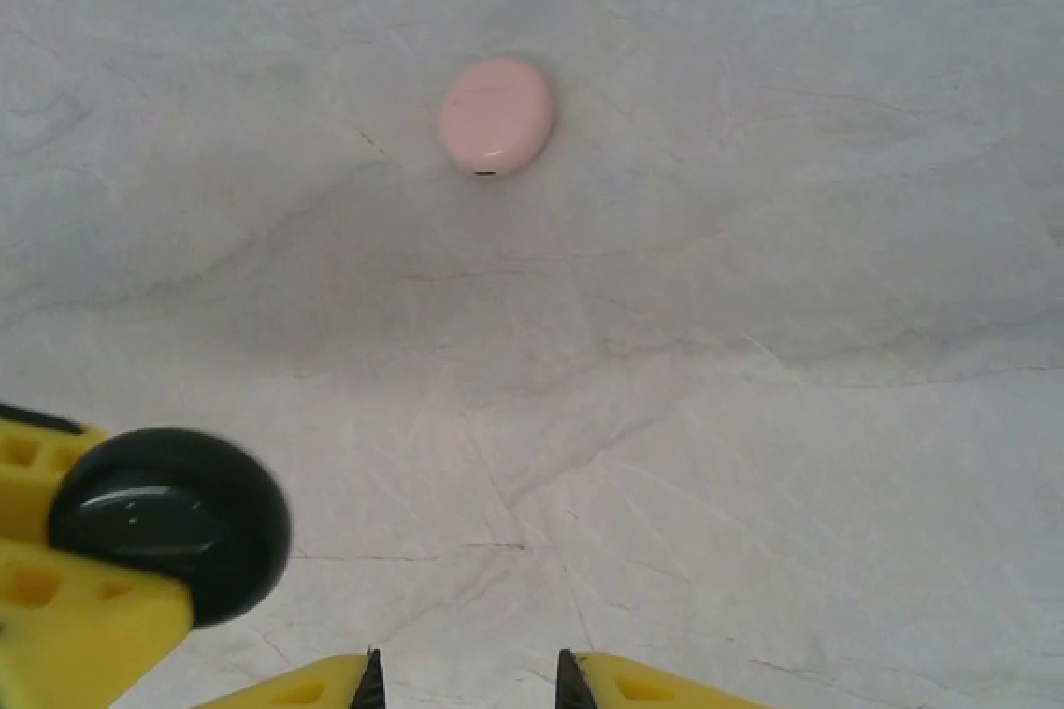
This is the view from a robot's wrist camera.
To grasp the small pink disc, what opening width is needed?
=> 1.9in
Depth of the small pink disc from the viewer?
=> 11.7in
